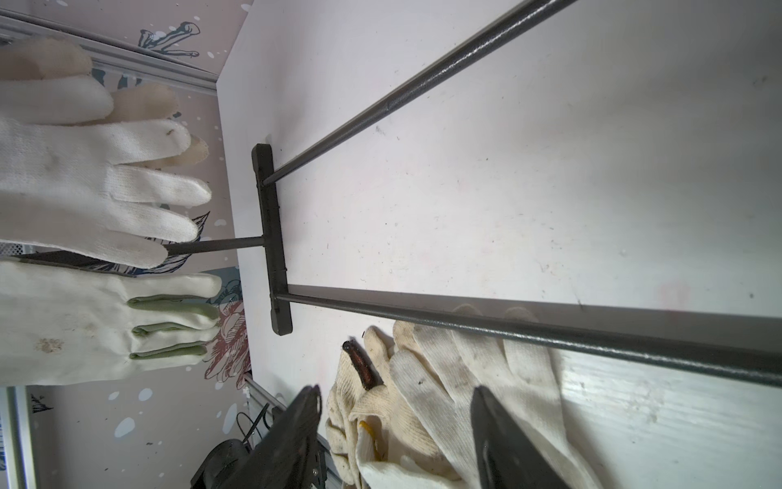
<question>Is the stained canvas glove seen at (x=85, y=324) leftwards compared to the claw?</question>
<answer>Yes.</answer>
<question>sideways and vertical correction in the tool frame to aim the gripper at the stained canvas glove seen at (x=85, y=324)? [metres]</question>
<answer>Left: 0.277 m; down: 0.084 m.</answer>
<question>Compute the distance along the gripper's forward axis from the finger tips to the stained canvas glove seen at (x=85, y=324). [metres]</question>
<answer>0.124 m.</answer>
